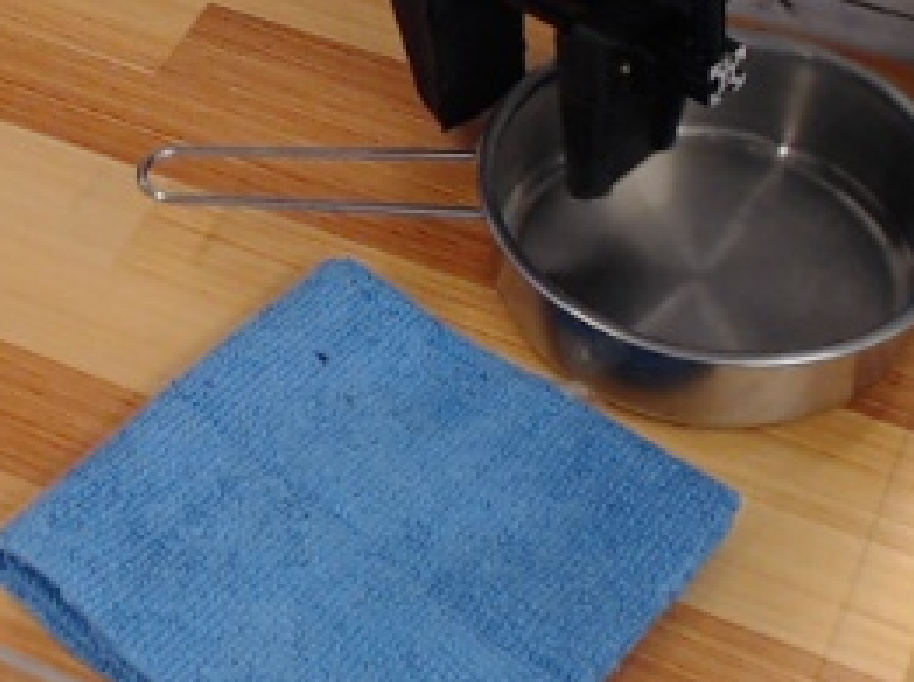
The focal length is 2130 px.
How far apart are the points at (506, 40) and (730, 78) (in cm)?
7.6
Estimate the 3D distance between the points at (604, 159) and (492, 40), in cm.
5.2
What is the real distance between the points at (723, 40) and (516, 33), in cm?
7.7
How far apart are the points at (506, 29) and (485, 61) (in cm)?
0.9
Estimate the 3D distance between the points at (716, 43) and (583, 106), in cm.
3.2
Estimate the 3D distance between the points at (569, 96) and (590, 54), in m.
0.016
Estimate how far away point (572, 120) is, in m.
0.444
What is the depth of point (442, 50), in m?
0.476
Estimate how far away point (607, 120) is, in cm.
43.5
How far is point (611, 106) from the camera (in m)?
0.432
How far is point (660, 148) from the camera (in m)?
0.464
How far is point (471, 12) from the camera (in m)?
0.476
